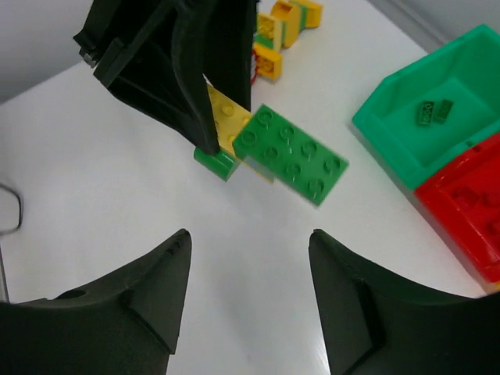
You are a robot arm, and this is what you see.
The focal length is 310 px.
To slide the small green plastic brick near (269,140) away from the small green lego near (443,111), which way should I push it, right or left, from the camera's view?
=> left
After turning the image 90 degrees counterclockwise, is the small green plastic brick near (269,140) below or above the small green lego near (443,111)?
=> below
